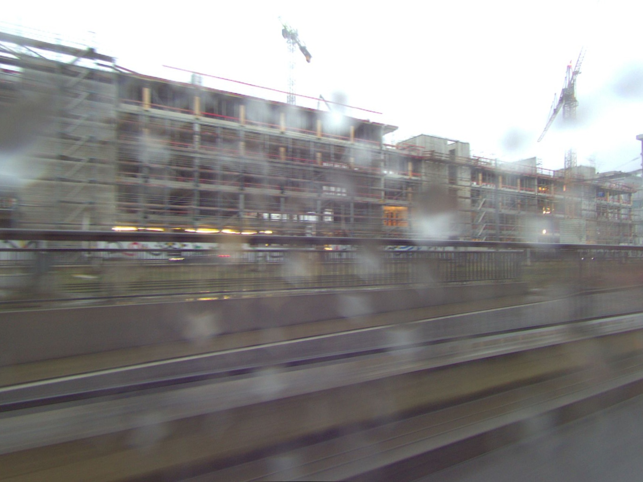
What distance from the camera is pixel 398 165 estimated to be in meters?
66.9

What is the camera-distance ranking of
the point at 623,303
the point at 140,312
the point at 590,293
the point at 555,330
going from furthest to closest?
the point at 140,312, the point at 623,303, the point at 590,293, the point at 555,330

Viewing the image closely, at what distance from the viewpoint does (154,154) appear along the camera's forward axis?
45119 mm

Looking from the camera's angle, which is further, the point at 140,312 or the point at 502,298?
the point at 140,312

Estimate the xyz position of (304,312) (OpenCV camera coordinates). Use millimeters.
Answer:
(-399, 1596, 9216)

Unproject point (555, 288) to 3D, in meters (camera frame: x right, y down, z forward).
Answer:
(2.68, 0.53, 4.64)

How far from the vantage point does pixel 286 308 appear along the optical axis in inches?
355

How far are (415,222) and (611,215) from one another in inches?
1244

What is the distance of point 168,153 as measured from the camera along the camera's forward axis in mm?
44530

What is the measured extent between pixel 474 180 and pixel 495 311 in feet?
233

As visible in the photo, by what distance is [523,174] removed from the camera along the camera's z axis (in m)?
79.0

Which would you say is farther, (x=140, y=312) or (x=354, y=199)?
(x=354, y=199)

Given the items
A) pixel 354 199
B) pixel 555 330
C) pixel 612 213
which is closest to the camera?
pixel 555 330

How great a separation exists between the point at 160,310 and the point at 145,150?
39.0 meters

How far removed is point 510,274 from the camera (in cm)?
414

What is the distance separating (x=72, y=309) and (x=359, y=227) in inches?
1903

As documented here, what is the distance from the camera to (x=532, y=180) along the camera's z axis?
78520 mm

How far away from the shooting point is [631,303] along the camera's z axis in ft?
18.6

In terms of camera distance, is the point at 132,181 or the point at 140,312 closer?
the point at 140,312

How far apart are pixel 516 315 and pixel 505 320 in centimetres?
17

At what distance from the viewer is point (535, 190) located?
3096 inches

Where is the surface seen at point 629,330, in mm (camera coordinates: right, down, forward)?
(3896, 1096, 5161)

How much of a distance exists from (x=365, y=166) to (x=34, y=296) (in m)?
57.1
